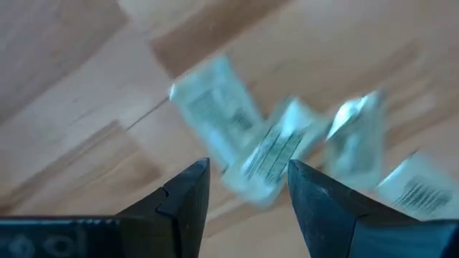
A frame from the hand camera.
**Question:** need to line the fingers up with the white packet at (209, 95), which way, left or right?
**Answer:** left

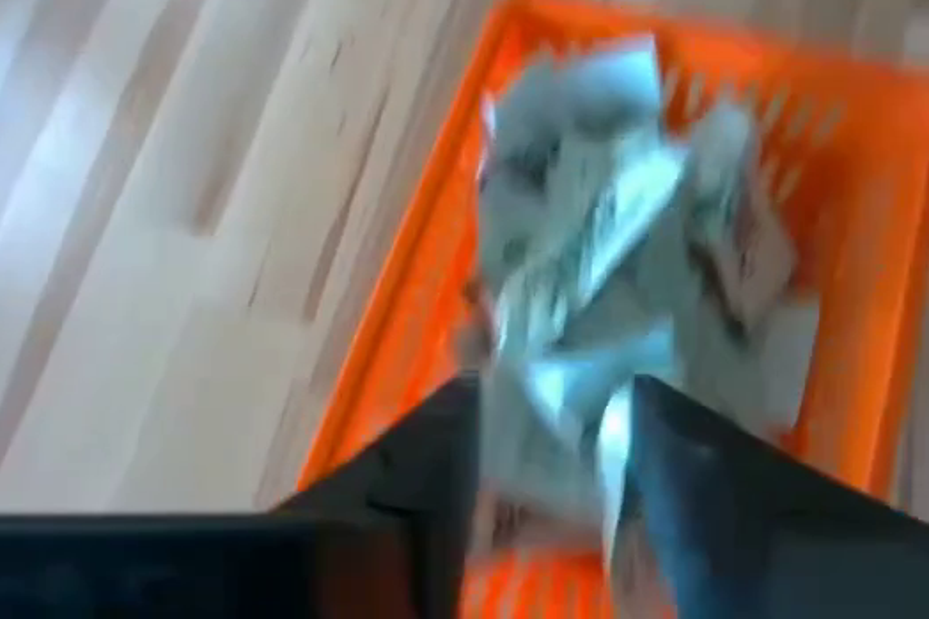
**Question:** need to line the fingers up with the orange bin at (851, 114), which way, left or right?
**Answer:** right

